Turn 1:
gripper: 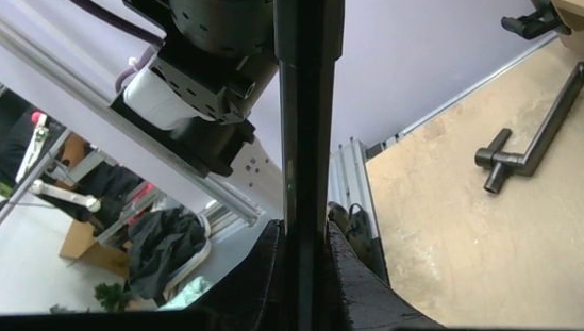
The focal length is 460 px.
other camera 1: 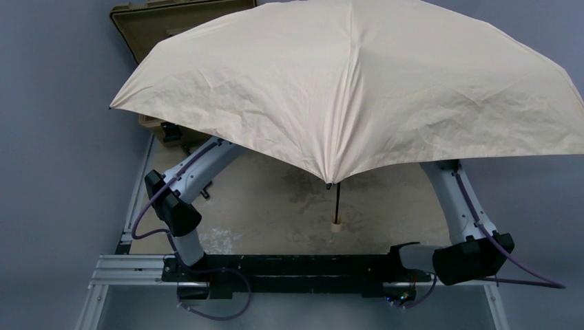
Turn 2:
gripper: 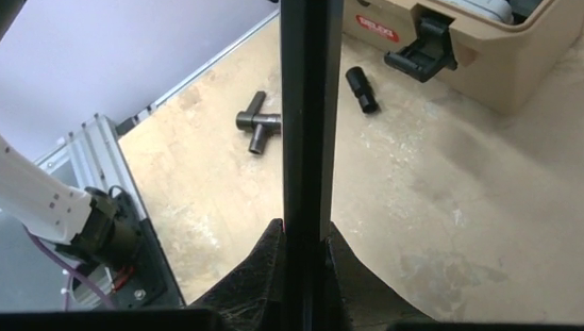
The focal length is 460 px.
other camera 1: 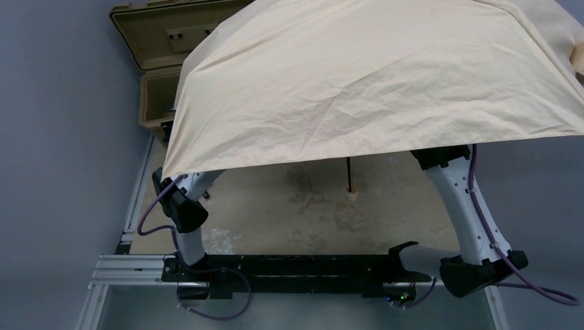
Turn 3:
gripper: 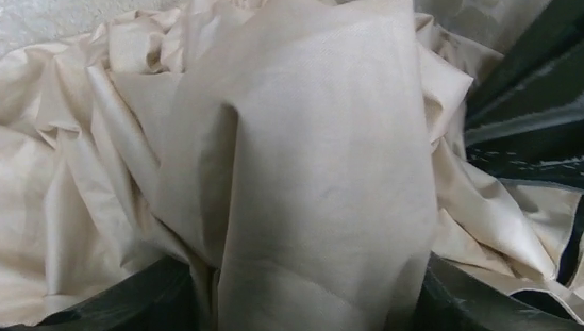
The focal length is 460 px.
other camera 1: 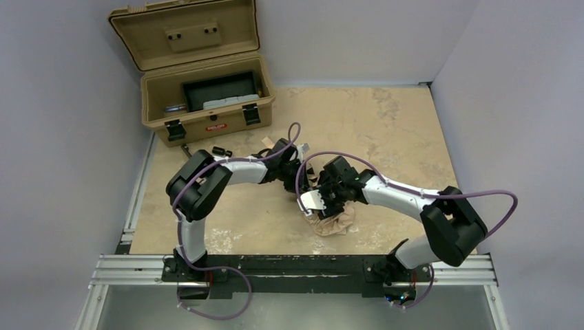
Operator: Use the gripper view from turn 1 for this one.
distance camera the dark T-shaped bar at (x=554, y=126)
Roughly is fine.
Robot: 635 mm
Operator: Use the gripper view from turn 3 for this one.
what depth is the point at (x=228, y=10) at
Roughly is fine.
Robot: 129 mm
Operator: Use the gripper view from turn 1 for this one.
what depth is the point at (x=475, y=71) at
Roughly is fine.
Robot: 852 mm
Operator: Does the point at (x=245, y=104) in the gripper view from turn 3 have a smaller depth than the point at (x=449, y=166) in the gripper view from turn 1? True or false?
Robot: True
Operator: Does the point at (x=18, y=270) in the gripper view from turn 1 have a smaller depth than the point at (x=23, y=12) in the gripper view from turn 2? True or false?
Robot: False
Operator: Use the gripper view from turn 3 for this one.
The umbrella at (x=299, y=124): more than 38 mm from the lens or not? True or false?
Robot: True
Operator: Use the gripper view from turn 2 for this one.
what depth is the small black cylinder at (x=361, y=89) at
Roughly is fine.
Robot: 650 mm
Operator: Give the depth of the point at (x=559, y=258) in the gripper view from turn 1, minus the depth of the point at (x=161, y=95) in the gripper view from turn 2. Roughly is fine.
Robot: -363 mm
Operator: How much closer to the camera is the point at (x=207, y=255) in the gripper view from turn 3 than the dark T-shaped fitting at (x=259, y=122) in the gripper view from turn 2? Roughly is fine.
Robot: 584 mm
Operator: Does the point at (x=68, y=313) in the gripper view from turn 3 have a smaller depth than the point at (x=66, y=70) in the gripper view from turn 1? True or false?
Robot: True
